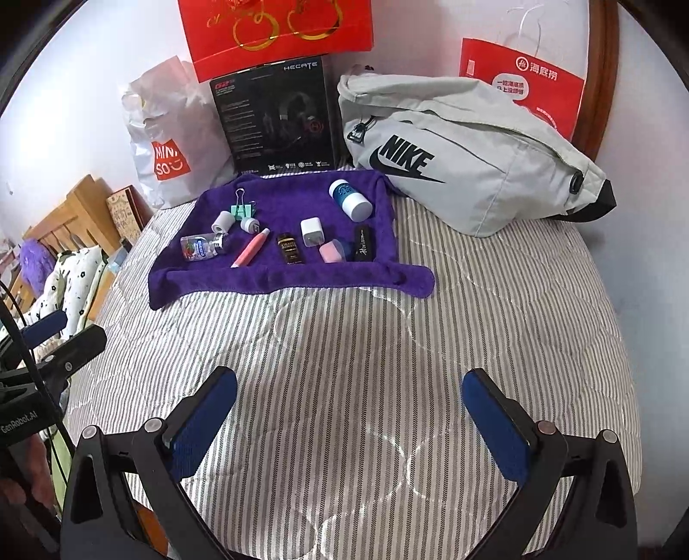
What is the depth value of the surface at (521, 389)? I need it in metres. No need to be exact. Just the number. 0.23
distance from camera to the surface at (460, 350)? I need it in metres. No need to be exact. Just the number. 0.26
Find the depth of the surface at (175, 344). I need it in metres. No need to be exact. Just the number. 0.29
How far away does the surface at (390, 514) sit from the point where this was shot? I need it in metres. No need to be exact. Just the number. 0.17
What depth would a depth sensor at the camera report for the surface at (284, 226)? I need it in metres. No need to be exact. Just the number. 0.39
